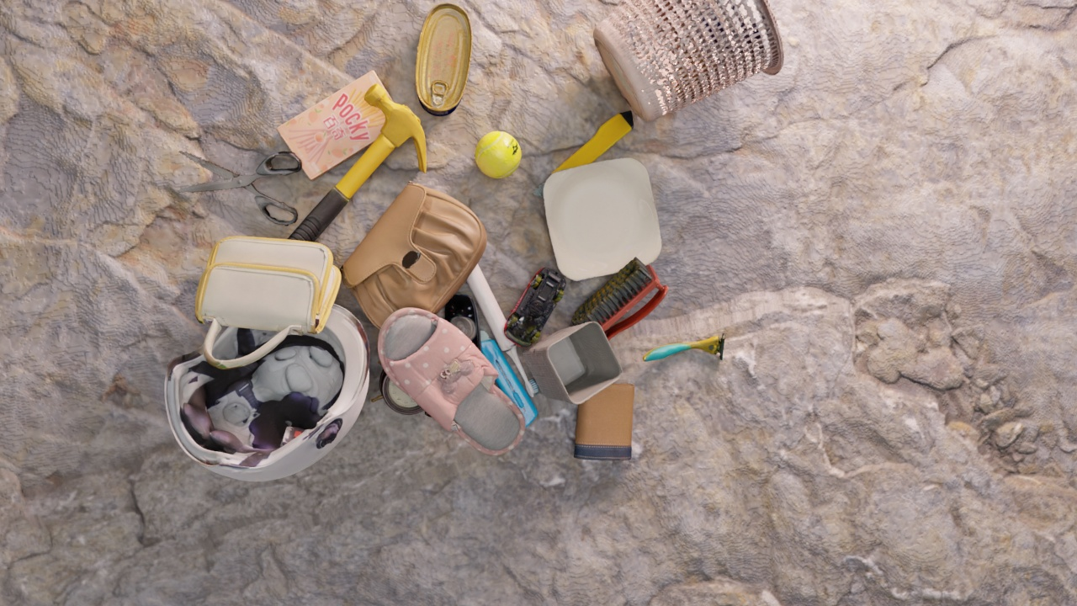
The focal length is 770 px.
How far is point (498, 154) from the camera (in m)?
1.056
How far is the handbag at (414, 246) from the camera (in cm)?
105.7
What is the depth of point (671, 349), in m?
1.148
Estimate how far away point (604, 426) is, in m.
1.133
